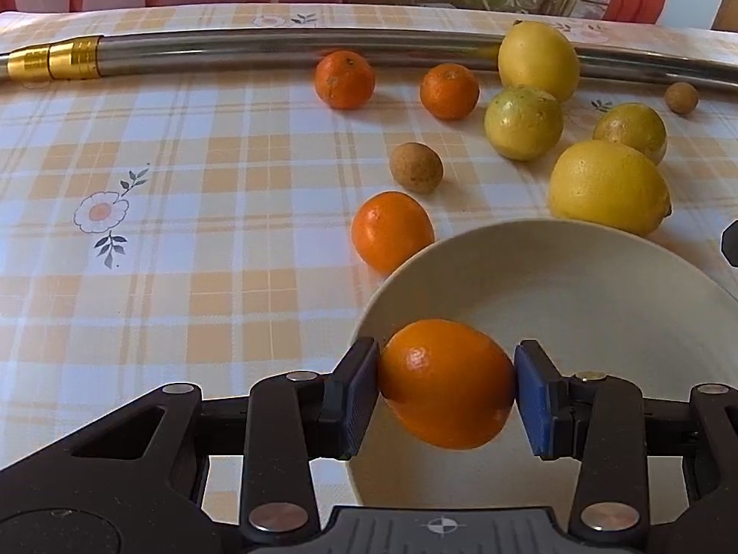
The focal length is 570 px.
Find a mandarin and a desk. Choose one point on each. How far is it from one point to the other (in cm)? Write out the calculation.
Mandarin: pixel (445, 382), depth ≈ 12.8 cm
Desk: pixel (40, 175), depth ≈ 26.2 cm
Gap in the image plane ≈ 23.8 cm
Depth gap = 26.2 - 12.8 = 13.4 cm
Straight-line distance = √(gap in the image plane² + depth gap²) = √(23.8² + 13.4²) = 27.3 cm
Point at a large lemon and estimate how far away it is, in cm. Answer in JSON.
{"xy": [607, 187], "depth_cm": 26.6}
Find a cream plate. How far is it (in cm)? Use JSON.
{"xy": [604, 311], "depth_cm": 25.4}
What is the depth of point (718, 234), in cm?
32.1
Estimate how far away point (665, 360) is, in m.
0.238
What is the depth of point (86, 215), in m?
0.249
